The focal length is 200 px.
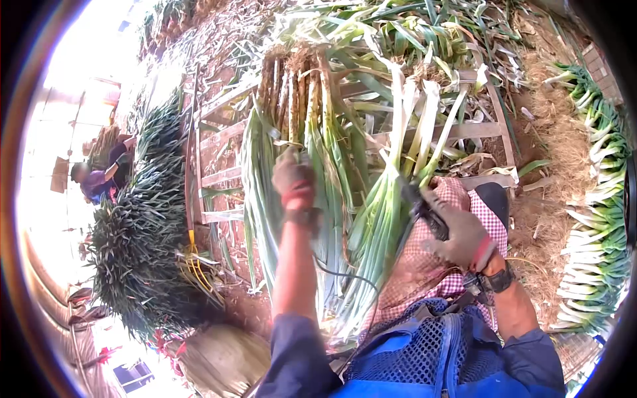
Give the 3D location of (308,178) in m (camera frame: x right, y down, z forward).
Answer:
(-0.047, -0.047, 0.401)

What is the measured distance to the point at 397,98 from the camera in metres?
0.463

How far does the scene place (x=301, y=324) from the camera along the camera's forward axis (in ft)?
0.836

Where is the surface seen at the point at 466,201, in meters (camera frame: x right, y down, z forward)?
(0.305, -0.002, 0.391)

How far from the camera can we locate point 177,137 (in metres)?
1.106

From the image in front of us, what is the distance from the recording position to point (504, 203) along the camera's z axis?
33.2 centimetres

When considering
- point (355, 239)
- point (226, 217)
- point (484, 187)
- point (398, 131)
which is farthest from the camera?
point (226, 217)

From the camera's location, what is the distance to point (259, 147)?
0.524m

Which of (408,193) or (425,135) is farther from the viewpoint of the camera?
(425,135)

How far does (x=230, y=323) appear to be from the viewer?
3.439 ft

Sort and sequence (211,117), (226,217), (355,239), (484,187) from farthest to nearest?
(211,117) → (226,217) → (355,239) → (484,187)

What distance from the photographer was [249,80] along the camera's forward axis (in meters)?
0.942

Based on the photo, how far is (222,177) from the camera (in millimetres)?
695

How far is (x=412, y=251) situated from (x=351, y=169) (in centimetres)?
26.6

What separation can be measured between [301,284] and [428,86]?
1.858 feet

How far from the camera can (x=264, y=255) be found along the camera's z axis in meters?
0.538

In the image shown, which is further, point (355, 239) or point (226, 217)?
point (226, 217)

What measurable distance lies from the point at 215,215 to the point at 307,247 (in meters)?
0.546

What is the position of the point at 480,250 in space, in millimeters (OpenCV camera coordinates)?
(233, 76, 250)

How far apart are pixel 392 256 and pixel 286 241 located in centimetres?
25.5

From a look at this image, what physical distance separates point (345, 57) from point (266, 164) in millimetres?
412

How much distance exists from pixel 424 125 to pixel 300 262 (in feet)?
1.445

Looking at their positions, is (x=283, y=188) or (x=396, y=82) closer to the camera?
(x=283, y=188)
